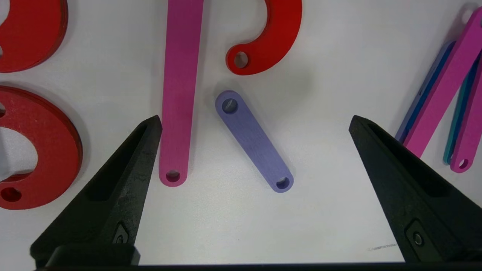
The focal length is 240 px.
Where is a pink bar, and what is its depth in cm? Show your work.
Pixel: (183, 18)
Endpoints: (163, 92), (194, 93)
Size in pixels = sqrt((194 - 163)^2 + (93 - 92)^2) = 31 px
True size ≈ 1.8 cm
Depth = focal length * true size / size in pixels = 240 * 1.8 / 31 = 13.9 cm
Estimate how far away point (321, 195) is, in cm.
19.9
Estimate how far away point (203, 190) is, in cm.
17.4
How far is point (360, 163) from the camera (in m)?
0.20
